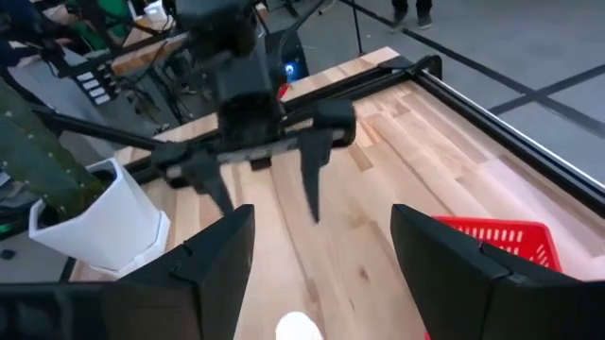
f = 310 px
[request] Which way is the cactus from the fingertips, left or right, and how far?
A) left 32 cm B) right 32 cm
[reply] A
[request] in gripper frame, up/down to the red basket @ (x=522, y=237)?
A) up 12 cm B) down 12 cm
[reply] B
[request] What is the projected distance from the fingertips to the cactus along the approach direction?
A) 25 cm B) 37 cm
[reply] A
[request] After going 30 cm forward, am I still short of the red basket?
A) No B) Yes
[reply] A
